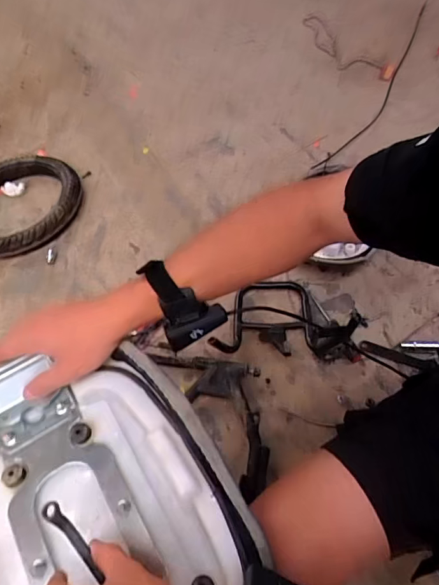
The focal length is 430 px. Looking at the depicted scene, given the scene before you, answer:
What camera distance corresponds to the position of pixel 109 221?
1.228 metres

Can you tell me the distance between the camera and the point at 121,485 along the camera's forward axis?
0.433 m

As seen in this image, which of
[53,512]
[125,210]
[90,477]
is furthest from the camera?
[125,210]

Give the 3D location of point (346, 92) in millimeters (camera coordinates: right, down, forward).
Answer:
(436, -685, 1405)

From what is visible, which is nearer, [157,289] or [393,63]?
[157,289]

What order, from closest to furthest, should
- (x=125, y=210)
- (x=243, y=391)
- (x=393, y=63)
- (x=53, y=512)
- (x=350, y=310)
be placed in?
(x=53, y=512), (x=243, y=391), (x=350, y=310), (x=125, y=210), (x=393, y=63)

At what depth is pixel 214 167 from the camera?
1.298m

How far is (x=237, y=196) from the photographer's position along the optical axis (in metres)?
1.233

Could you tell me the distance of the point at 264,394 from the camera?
0.919m

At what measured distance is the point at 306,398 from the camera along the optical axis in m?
0.892

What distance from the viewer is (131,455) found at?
0.450 meters

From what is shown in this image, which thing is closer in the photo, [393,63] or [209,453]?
[209,453]

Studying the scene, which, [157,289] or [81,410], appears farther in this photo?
[81,410]

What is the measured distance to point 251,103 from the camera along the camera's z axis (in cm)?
139.9

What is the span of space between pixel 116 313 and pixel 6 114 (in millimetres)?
1442

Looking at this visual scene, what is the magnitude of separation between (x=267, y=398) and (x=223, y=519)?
52.2cm

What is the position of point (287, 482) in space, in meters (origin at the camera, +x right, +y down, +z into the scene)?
(0.071, 0.197, 0.456)

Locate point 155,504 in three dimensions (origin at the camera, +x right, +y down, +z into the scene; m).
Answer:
(-0.060, 0.200, 0.425)

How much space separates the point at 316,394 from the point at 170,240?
1.840ft

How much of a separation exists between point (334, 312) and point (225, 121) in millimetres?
749

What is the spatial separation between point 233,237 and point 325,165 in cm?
88.5

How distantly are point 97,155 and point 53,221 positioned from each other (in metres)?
0.426

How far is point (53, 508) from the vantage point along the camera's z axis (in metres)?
0.376
